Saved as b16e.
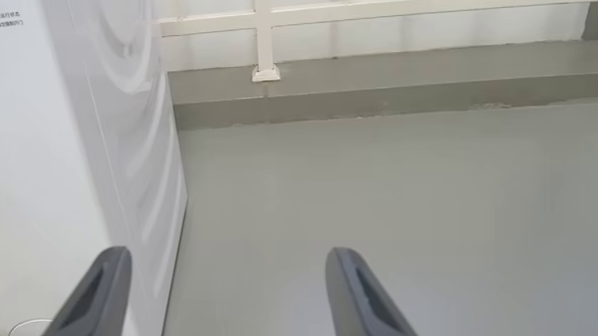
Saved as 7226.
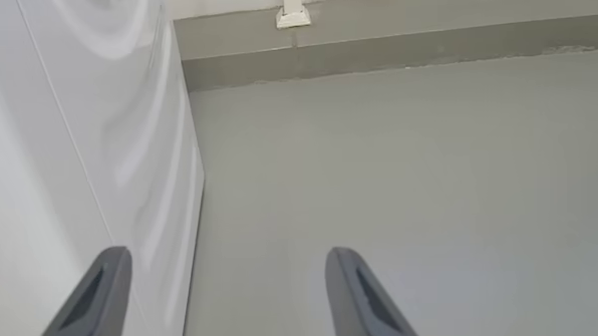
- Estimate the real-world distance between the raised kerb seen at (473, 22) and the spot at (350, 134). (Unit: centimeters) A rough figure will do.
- About 33 centimetres
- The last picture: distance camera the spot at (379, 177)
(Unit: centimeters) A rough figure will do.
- About 71 centimetres
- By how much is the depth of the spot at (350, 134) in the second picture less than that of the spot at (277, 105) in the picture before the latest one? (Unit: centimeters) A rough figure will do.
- 29 centimetres
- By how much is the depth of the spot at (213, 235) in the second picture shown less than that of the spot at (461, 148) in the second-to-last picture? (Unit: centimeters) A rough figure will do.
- 36 centimetres
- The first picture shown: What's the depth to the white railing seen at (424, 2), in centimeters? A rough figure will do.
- About 111 centimetres
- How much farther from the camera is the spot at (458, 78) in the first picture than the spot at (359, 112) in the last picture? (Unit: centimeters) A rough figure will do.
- 27 centimetres
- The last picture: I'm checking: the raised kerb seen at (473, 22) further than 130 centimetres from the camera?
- No
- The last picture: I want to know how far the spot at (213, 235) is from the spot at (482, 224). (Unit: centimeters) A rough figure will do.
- About 33 centimetres
